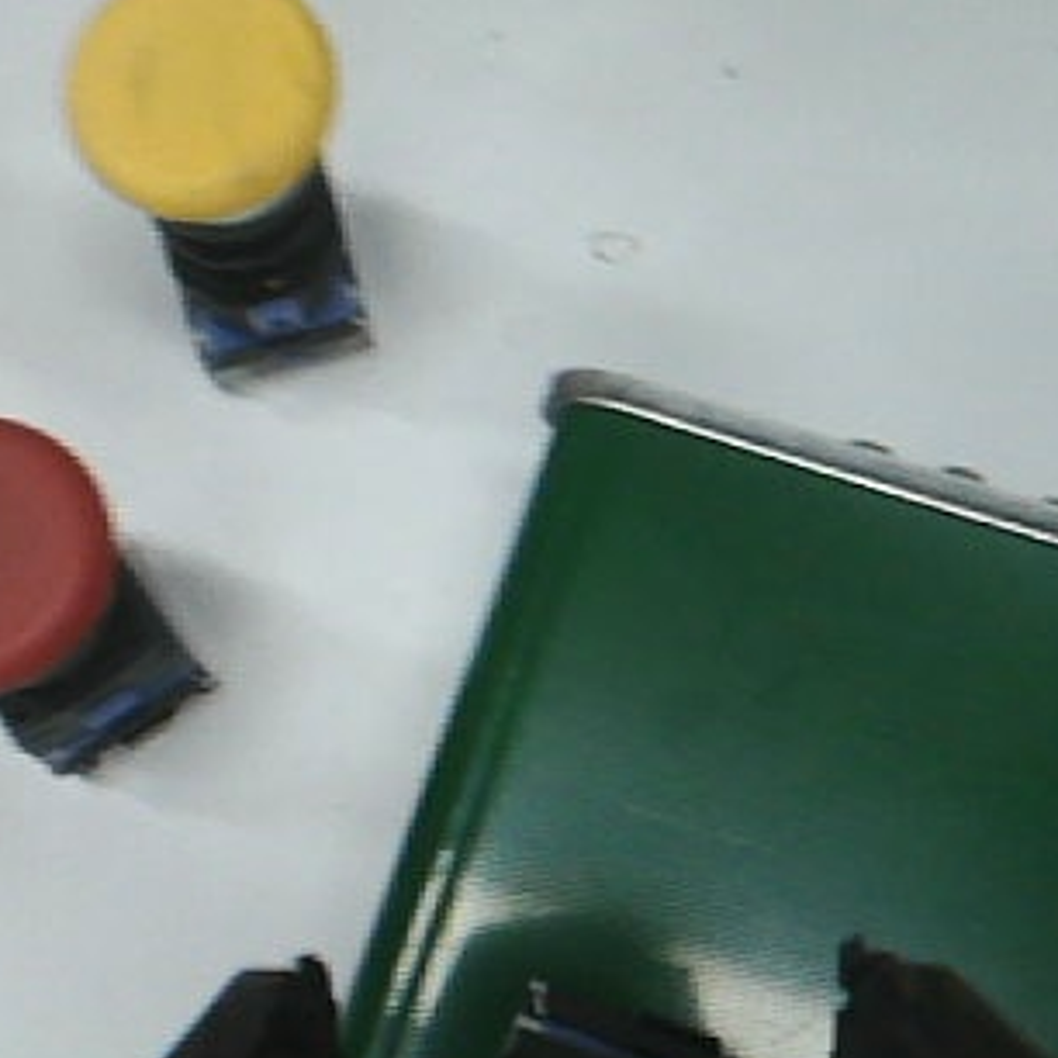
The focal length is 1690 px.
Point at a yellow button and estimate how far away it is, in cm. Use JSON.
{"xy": [205, 77], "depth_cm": 23.7}
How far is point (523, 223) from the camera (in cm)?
31.2
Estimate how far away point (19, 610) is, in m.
0.22
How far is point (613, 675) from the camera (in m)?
0.23
